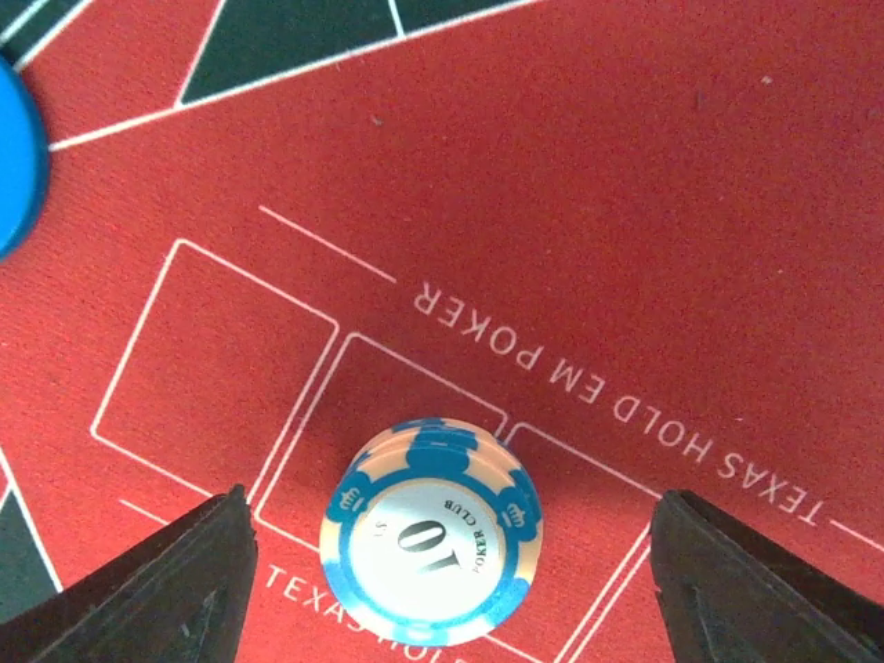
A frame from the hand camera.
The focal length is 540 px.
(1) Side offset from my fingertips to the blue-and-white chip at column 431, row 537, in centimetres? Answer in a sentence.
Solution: To be in line with the blue-and-white chip at column 431, row 537, the fingertips should slide 0.4 cm left.
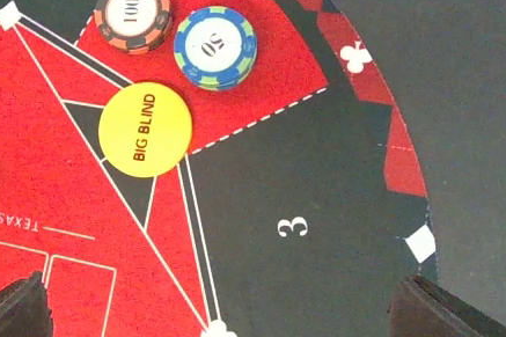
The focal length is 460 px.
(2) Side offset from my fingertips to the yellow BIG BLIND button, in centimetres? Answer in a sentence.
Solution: To be in line with the yellow BIG BLIND button, the fingertips should slide 3.6 cm left.
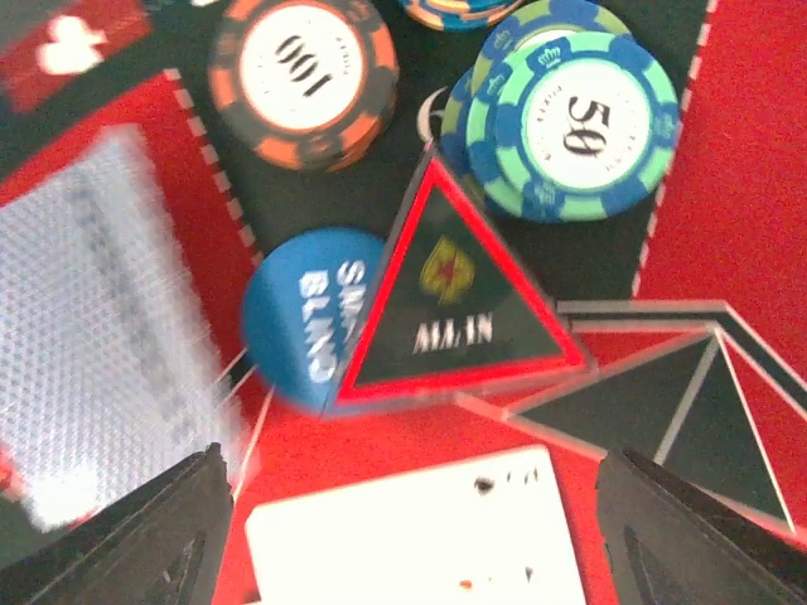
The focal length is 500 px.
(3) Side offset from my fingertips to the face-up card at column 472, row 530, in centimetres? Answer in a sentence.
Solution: To be in line with the face-up card at column 472, row 530, the fingertips should slide 1.7 cm right.
